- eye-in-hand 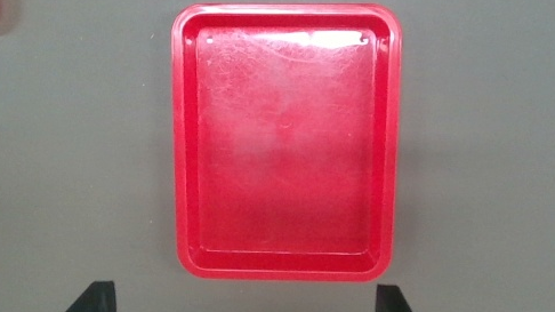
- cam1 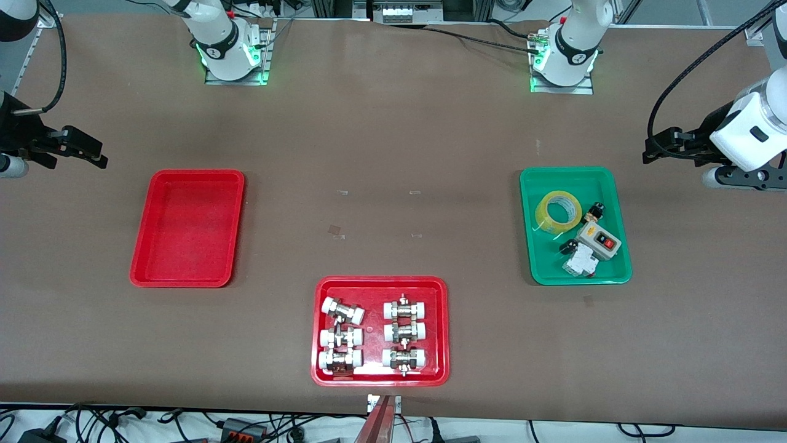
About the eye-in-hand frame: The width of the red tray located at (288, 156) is 26.5 centimeters.
